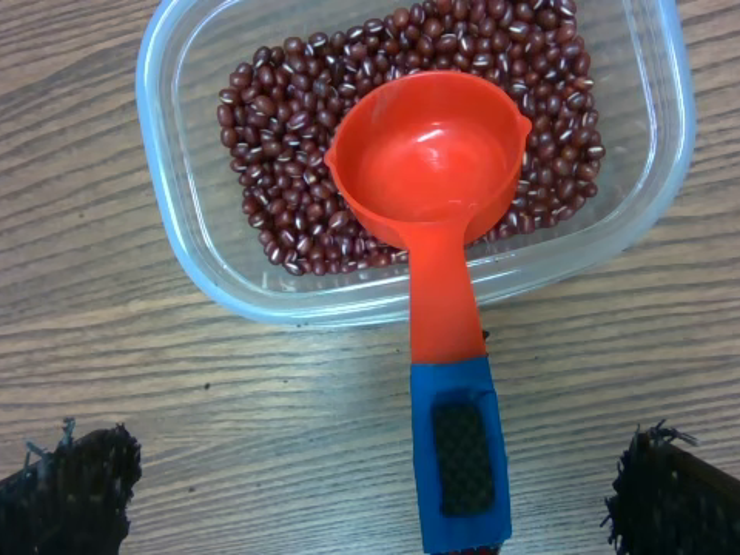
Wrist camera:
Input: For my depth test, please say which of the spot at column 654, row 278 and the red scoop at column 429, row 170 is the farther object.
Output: The spot at column 654, row 278
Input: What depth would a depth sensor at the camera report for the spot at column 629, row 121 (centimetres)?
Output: About 16.7 centimeters
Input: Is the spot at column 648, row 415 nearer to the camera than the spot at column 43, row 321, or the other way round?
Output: The spot at column 648, row 415
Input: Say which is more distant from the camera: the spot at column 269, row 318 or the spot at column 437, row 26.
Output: The spot at column 437, row 26
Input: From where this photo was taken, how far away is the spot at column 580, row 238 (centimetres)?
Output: About 14.5 centimeters
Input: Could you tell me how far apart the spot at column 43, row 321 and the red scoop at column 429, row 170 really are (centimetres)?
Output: About 20.3 centimeters
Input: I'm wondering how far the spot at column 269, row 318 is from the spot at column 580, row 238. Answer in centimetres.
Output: About 9.6 centimeters
